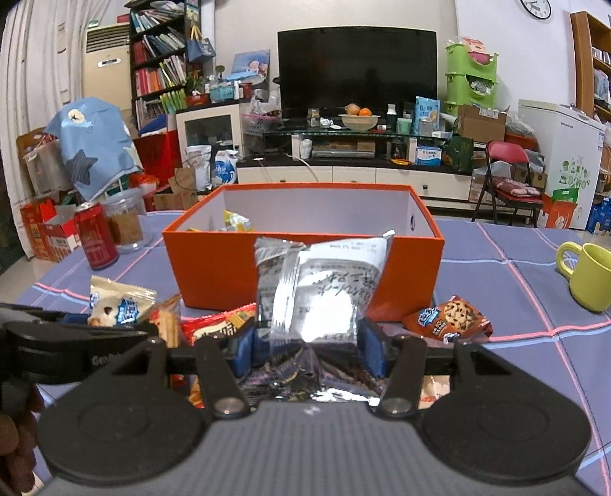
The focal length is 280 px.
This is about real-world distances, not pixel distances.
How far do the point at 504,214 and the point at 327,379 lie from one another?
178.9cm

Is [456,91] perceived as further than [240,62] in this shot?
No

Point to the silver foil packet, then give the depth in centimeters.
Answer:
[317,294], 12.1 centimeters

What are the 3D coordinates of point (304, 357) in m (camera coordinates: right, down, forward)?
(-0.004, 0.041, 0.110)

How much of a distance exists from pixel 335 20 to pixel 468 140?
131.6cm

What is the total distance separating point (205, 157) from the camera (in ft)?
5.36

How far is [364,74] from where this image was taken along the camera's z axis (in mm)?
1462

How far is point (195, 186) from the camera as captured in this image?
1654mm

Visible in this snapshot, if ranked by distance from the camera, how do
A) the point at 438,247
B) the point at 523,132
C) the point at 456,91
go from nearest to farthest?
the point at 438,247, the point at 523,132, the point at 456,91

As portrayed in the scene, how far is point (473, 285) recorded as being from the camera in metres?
0.33

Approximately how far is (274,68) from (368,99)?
808mm

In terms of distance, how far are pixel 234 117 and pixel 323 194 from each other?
145.0 centimetres

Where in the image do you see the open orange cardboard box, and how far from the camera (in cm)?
[229,270], 27.7 cm

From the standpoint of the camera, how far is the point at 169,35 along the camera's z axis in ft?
4.76

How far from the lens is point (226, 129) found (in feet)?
5.36

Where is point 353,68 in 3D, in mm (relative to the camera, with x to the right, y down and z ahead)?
(236, -1130, 1455)

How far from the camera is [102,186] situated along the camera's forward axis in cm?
105.4

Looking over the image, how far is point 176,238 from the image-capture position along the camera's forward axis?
0.27 meters

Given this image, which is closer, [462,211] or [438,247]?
[438,247]
